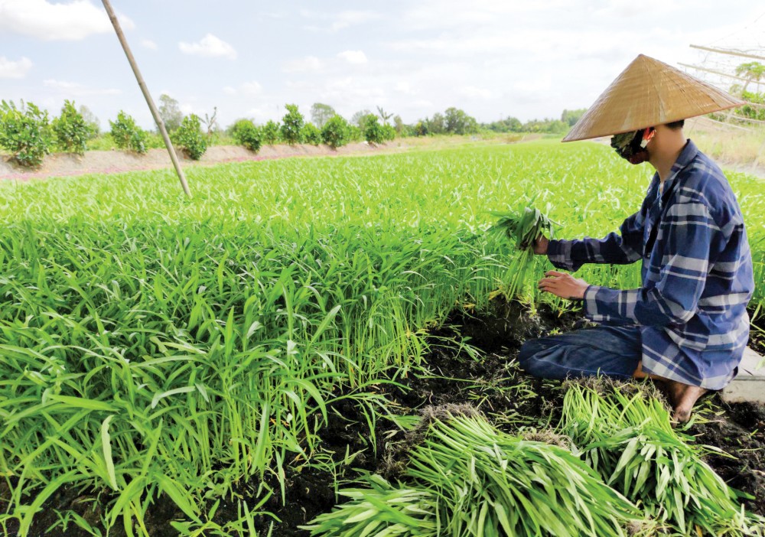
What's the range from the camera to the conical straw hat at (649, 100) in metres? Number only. 1.070
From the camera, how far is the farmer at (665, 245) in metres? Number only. 1.181
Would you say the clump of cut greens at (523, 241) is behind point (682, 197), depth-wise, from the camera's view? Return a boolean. true
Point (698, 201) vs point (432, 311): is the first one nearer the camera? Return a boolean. true
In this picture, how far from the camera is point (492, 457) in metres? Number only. 0.921
